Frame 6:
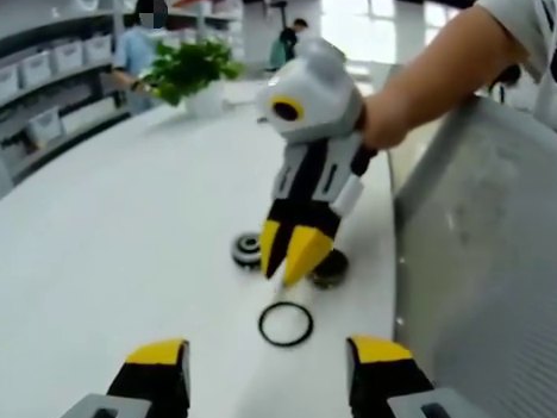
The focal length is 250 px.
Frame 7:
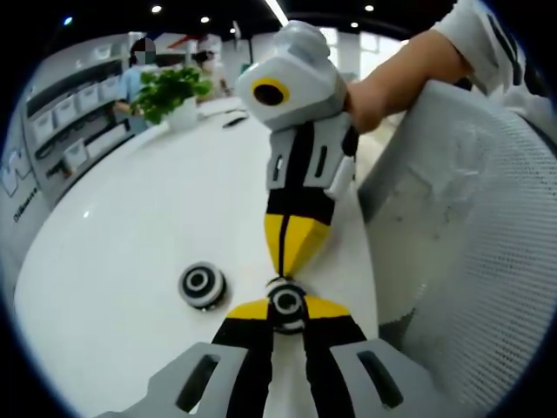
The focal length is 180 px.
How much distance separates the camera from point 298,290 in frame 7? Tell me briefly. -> About 129 mm.
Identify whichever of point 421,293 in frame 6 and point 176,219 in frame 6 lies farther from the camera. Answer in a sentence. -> It's point 176,219 in frame 6.
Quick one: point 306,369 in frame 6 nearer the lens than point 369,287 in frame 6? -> Yes
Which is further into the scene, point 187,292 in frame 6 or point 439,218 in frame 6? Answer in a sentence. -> Point 439,218 in frame 6 is further.
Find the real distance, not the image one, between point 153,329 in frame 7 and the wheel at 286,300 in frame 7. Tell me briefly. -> Roughly 129 mm in a straight line.
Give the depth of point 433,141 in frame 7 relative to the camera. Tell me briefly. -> About 143 mm from the camera.
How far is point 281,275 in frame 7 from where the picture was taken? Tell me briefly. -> 139 mm, roughly.
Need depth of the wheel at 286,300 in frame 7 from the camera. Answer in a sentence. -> The depth is 128 mm.
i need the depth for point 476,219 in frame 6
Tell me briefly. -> Around 201 mm.
